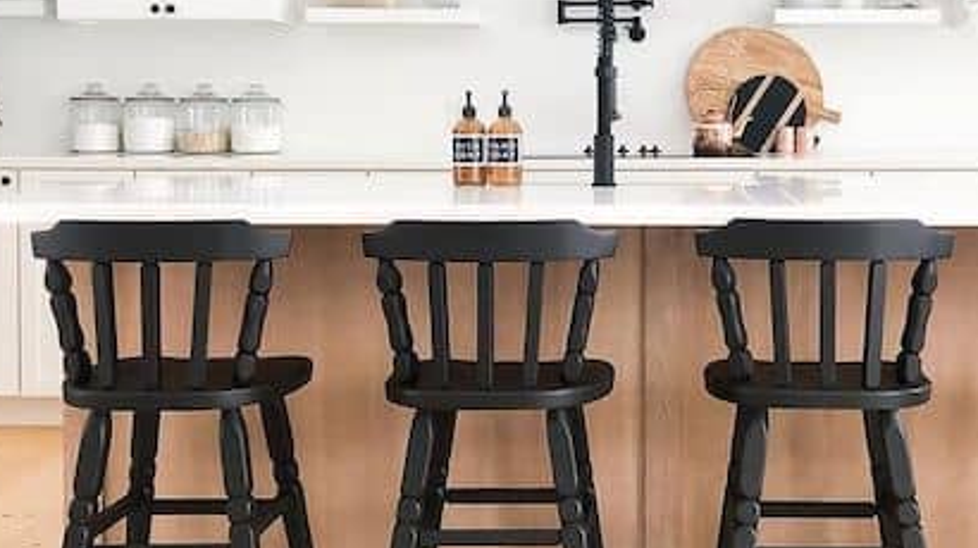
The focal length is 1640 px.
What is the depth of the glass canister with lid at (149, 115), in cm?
601.6
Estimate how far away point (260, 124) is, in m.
6.09
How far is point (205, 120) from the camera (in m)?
6.11
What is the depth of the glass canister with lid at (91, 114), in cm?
609.0
